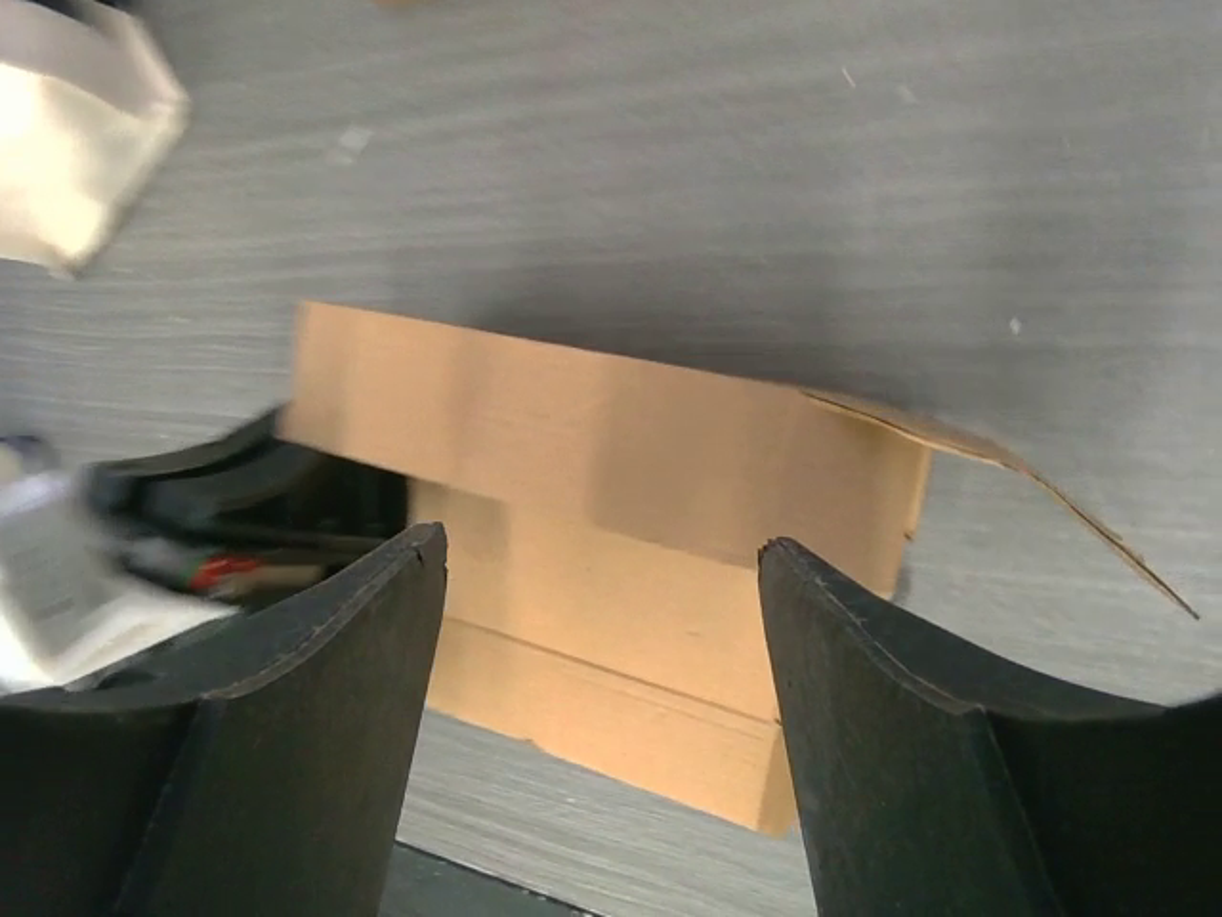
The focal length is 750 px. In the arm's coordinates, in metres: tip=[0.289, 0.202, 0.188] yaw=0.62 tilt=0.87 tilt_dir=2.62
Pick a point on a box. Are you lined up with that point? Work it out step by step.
Box: pixel (608, 491)
Spot straight below the gripper: (702, 504)
Error right in the picture ≈ -0.028 m
Error up in the picture ≈ 0.002 m
Picture right, in the arm's axes = (cos(yaw), sin(yaw)) = (cos(0.62), sin(0.62)) = (0.814, 0.581)
Picture up, in the arm's axes = (-sin(yaw), cos(yaw)) = (-0.581, 0.814)
Move = error right * picture right + error up * picture up = -0.028 * (0.814, 0.581) + 0.002 * (-0.581, 0.814) = (-0.024, -0.015) m
Goal = tip + move = (0.289, 0.202) + (-0.024, -0.015) = (0.265, 0.187) m
Distance to move = sqrt((-0.024)^2 + (-0.015)^2) = 0.028 m
Lined up (within 0.02 m)? 0.028 >= 0.02, so no
